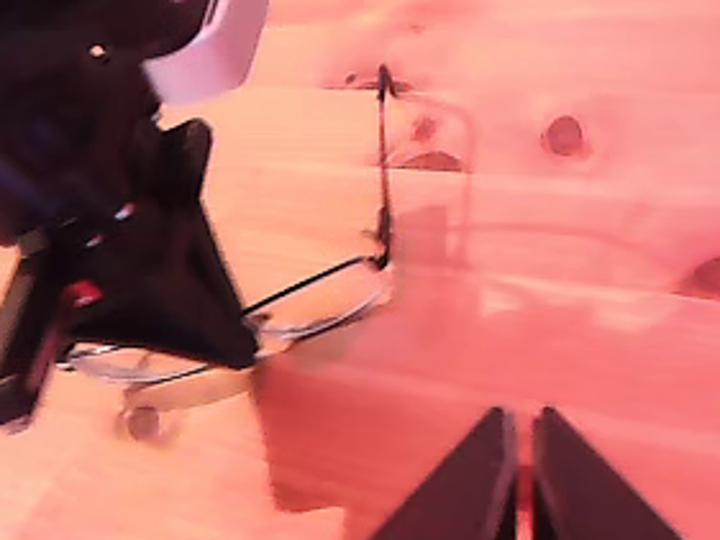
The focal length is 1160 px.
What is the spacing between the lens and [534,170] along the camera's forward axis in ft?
1.402

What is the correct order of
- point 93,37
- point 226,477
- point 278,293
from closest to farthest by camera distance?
point 93,37 < point 226,477 < point 278,293

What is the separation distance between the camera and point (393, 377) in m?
0.391

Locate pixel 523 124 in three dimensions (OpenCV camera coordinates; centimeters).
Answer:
(6.4, -5.7, 44.9)

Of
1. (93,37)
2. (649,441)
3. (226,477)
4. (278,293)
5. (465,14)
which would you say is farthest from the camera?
(465,14)

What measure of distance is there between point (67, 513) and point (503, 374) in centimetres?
16.2

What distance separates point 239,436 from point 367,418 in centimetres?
4.9

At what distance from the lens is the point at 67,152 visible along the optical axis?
32.3 centimetres

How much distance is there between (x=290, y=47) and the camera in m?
0.575

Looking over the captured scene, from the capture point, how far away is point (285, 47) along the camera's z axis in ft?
1.895

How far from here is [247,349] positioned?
400 millimetres

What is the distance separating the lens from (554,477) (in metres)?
0.111

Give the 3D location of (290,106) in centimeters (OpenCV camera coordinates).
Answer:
(-3.2, -7.5, 53.7)

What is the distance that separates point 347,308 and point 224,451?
0.214 feet

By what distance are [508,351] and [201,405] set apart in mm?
118

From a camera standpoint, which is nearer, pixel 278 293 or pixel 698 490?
pixel 698 490

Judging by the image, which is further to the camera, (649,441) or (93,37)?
(649,441)

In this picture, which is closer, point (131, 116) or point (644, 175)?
point (131, 116)

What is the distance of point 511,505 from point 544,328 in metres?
0.261

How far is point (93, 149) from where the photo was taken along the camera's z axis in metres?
0.329

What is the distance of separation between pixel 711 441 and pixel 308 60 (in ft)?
1.017

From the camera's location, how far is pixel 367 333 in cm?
41.1

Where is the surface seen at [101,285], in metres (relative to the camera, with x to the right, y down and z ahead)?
(-0.073, 0.004, 0.346)
